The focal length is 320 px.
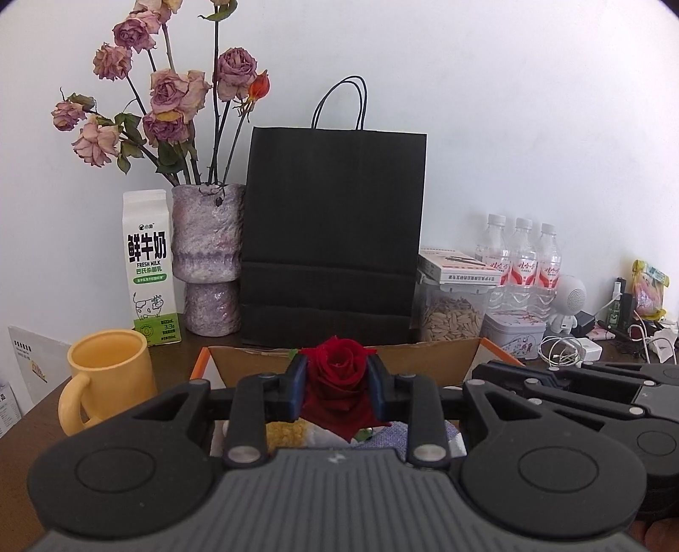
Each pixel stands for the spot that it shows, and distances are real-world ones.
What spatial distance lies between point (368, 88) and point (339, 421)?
1.741 ft

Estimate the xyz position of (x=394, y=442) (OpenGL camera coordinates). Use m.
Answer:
(0.046, -0.127, -0.229)

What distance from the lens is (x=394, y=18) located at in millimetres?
434

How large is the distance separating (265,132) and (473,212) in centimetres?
38.1

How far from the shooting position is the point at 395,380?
0.106 m

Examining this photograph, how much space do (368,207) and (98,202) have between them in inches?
22.89

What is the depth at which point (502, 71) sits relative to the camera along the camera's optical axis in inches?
17.90

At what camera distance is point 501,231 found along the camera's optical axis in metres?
0.507

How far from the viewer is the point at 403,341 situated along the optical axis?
1.524 ft

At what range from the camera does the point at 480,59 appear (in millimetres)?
451

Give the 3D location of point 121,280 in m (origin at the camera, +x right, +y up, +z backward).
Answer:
(-0.469, 0.006, -0.573)

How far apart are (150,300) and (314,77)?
1.497 feet

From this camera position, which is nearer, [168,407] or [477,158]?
[168,407]

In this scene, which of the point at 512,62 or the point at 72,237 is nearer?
the point at 512,62

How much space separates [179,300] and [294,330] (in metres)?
0.211

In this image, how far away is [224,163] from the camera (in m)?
0.492

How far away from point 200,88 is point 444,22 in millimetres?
476

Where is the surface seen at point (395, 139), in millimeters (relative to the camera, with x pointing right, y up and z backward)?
(80, 199, -400)

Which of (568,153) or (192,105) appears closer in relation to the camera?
(192,105)

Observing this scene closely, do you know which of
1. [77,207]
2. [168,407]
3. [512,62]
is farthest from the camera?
[77,207]

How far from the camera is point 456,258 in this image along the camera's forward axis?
1.512ft

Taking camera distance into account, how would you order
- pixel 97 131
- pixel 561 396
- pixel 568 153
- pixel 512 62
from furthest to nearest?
1. pixel 568 153
2. pixel 512 62
3. pixel 97 131
4. pixel 561 396

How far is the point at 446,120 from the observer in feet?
1.602
